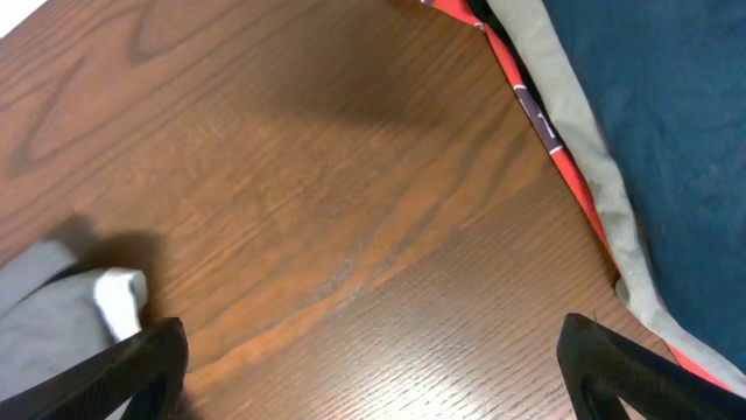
Robot: what's my move to the navy garment at <656, 51> in my own frame, on all axes in millimetres? Return JSON. Use signs: + is right and up and forward.
Answer: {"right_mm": 144, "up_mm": 65, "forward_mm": 134}
How much approach distance remains between the fingertips and the grey-beige garment at <574, 110> in millimetres? Return JSON.
Answer: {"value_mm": 142}
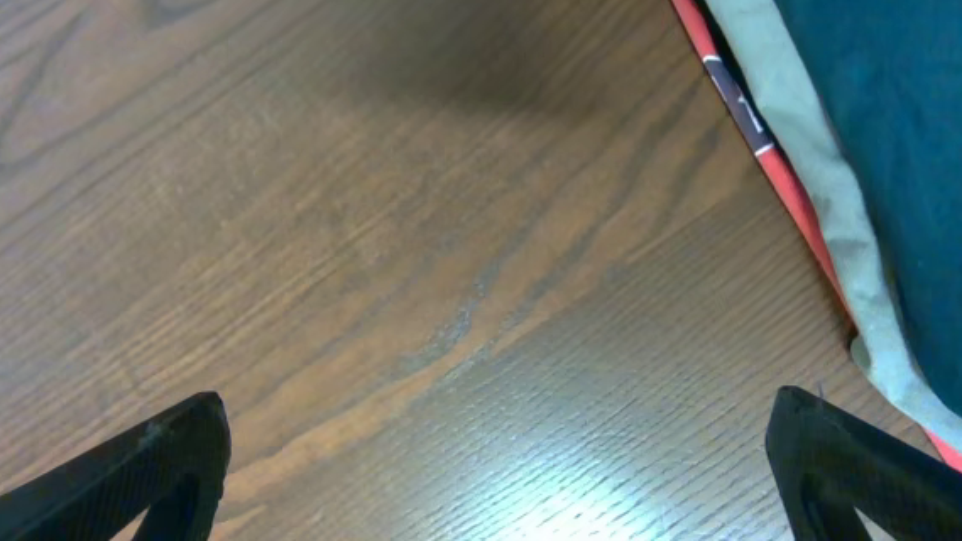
Robot: what's my move to the navy garment at <910, 5> in my own frame, on all axes in millimetres? Return JSON. Count right and up and forward as positive.
Answer: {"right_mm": 145, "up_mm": 65, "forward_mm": 135}
